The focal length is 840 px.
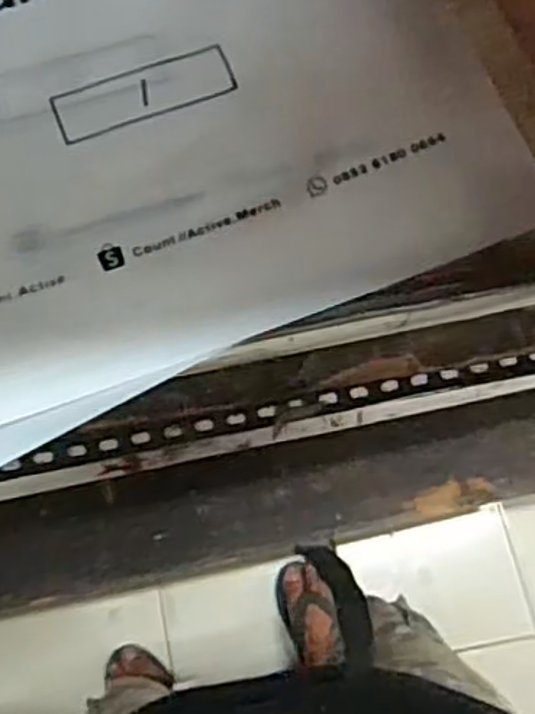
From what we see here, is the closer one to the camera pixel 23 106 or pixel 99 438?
pixel 23 106

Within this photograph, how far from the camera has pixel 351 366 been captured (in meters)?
0.663

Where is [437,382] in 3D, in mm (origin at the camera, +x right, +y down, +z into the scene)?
(132, 17, 694)

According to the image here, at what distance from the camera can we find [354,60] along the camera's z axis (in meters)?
0.348

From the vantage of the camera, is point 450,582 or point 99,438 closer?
point 99,438

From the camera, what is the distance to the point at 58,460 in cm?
63.0

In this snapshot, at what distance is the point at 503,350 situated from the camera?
0.704 m

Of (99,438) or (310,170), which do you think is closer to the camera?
(310,170)

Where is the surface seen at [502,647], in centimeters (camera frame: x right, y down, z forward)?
(37.4, 46.6, 150.3)

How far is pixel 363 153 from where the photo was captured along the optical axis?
13.38 inches

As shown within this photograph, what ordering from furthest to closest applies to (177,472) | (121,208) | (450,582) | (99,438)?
(450,582), (177,472), (99,438), (121,208)

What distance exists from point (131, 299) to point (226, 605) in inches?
48.56

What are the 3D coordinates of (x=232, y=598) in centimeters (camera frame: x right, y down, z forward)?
(-6.4, 39.8, 146.9)

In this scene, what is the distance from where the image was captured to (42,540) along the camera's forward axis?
39.87 inches

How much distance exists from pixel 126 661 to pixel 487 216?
1.231 meters

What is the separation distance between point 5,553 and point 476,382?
60.0 centimetres

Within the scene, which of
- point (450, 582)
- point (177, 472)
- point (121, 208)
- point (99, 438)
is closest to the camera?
point (121, 208)

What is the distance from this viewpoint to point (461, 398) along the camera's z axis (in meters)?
0.682

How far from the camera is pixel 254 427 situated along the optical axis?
0.669 metres

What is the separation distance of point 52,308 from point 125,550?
30.40 inches

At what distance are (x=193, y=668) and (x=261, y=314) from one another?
1253 mm

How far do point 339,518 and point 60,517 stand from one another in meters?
0.335

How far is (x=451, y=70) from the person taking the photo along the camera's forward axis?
0.349 meters
